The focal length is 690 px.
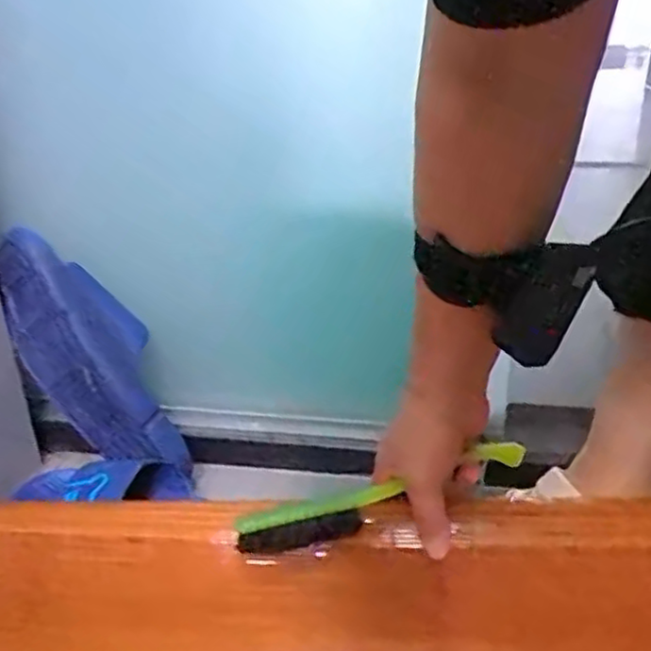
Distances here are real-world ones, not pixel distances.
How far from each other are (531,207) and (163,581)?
345mm

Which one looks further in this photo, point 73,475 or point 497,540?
point 73,475

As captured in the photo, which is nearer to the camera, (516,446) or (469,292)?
(469,292)

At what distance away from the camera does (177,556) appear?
48.1 cm

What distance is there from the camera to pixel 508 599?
1.533ft

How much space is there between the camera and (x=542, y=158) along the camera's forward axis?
1.221ft

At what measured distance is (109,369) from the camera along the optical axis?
641 millimetres

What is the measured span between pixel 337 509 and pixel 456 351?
134 mm

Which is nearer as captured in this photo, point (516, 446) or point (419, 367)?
point (419, 367)

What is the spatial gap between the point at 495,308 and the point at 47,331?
0.40 m

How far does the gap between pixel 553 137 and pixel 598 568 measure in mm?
292

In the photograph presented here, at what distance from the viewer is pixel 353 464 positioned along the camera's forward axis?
2.336 feet

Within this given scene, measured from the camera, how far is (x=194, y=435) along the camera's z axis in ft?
2.26

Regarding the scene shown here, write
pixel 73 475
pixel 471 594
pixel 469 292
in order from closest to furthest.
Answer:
1. pixel 469 292
2. pixel 471 594
3. pixel 73 475

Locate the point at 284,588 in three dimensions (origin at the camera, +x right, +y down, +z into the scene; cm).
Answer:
(-2.9, 18.6, 48.8)

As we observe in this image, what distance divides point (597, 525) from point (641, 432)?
2.97 inches

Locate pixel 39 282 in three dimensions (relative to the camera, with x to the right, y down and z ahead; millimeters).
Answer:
(-241, -36, 579)

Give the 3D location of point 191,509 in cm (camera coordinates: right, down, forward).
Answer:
(-9.7, 13.4, 49.9)

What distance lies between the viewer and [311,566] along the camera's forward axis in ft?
1.61

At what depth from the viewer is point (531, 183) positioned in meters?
0.38

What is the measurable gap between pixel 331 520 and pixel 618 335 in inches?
9.58

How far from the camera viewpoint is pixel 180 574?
48.0 centimetres

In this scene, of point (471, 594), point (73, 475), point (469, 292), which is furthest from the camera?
point (73, 475)
